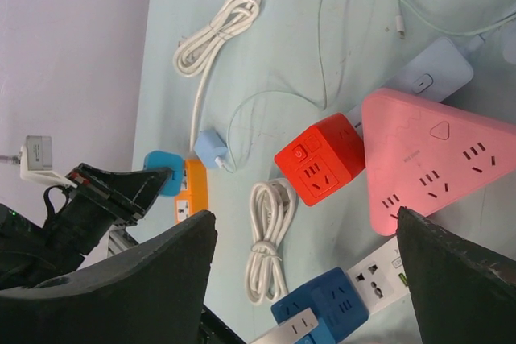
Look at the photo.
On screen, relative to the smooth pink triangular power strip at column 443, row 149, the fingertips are lower.
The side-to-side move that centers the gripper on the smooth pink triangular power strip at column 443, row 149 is 11cm to the right.
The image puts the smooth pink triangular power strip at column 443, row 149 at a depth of 28cm.
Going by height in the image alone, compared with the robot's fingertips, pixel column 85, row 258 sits lower.
